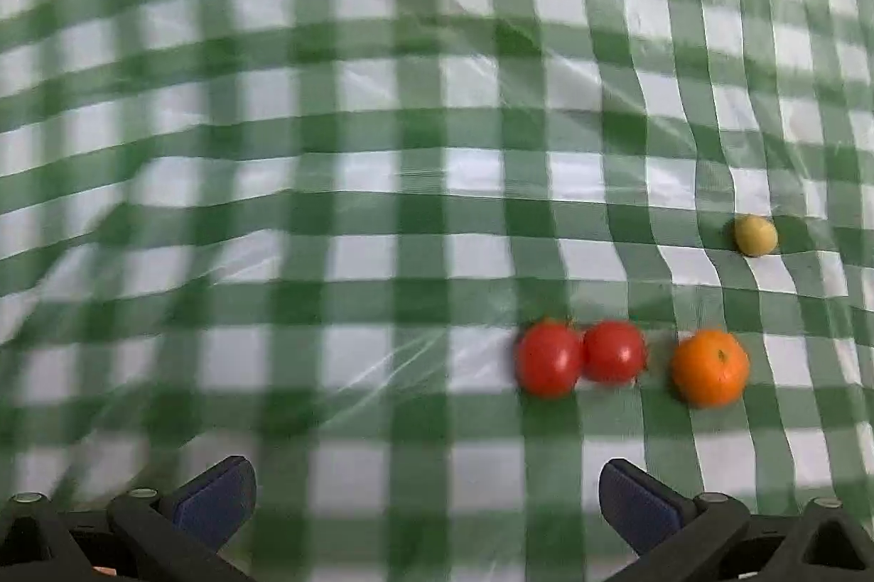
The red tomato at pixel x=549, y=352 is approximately 1.2 inches in width.
